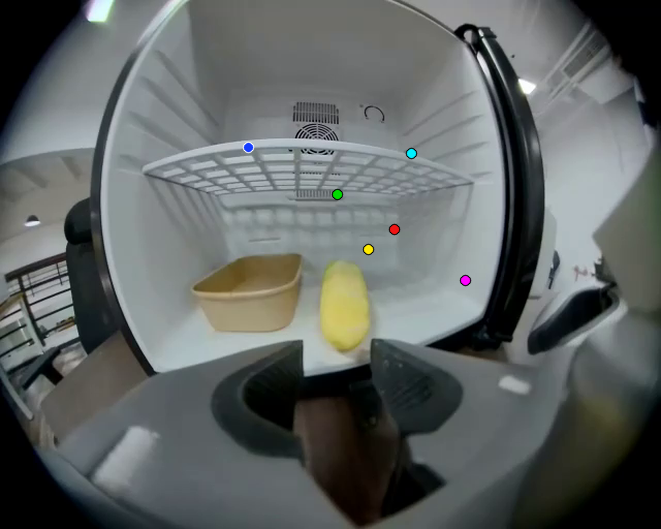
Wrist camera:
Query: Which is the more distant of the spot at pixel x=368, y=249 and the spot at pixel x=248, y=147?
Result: The spot at pixel x=368, y=249.
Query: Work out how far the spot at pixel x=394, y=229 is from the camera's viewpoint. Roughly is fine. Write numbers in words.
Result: Three hundred twenty-three millimetres.
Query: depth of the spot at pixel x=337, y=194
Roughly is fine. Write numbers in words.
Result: Two hundred eighty-four millimetres.
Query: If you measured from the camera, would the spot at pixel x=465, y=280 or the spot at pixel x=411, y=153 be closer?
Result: The spot at pixel x=465, y=280.
